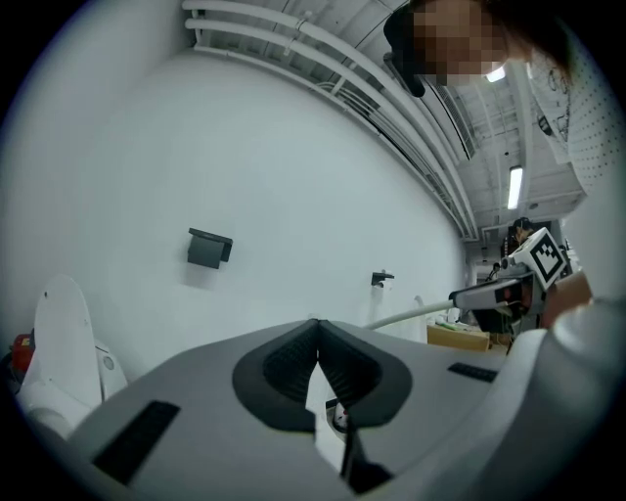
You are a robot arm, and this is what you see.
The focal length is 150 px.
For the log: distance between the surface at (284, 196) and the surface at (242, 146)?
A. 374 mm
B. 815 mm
A.

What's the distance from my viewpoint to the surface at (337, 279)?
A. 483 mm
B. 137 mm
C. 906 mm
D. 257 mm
C.

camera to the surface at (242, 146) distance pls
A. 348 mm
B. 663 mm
B.

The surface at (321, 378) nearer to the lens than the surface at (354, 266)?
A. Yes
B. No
A.

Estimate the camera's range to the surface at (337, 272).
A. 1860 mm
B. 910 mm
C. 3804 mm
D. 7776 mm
B.

